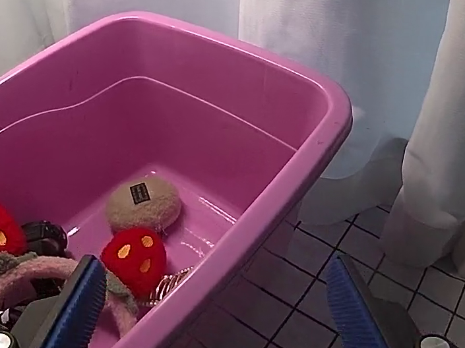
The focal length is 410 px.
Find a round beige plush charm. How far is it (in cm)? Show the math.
Pixel: (150, 203)
Edge pixels: (107, 203), (181, 204)
Size in the image = sqrt((181 - 107)**2 + (204 - 203)**2) = 74 px
Real size ~ 7.4 cm
Distance from the camera = focal length * real size / size in the image = 410 * 7.4 / 74 = 41.0 cm
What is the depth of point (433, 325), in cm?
32.6
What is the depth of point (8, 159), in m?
0.33
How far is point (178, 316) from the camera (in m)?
0.16
